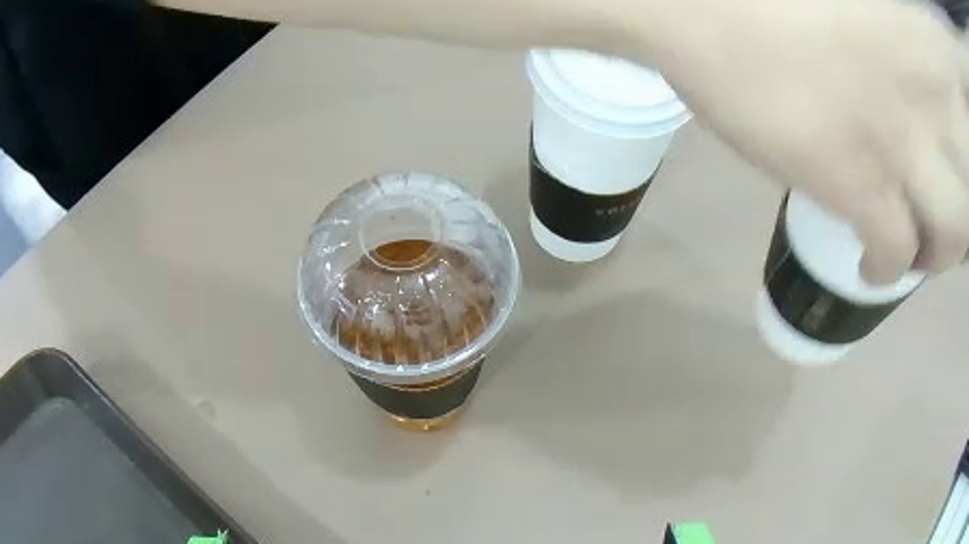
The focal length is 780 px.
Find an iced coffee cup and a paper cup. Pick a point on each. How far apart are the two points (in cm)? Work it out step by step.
Iced coffee cup: pixel (408, 279), depth ≈ 30.3 cm
Paper cup: pixel (816, 307), depth ≈ 31.1 cm
Offset in the image plane ≈ 17.9 cm
Depth offset = 31.1 - 30.3 = 0.8 cm
Distance = √(offset in the image plane² + depth offset²) = √(17.9² + 0.8²) = 17.9 cm
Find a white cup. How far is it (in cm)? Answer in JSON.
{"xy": [607, 113], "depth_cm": 34.1}
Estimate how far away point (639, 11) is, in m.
0.228
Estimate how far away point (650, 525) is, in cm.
41.9
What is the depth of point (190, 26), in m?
0.581
